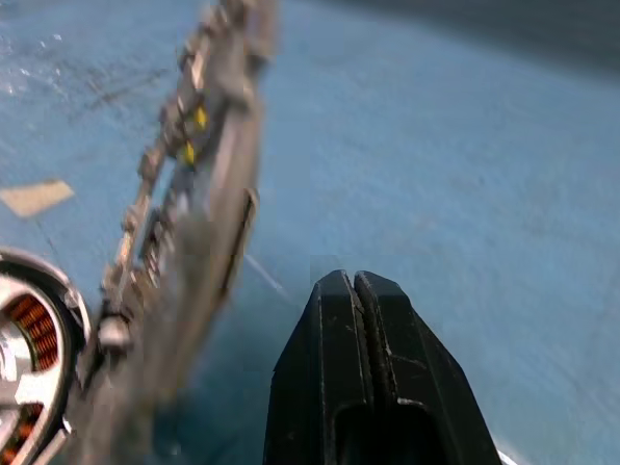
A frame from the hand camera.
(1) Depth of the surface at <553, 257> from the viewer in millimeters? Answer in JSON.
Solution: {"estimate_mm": 169}
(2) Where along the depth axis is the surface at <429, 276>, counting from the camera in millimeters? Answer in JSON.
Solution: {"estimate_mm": 163}
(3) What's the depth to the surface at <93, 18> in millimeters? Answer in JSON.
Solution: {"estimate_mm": 366}
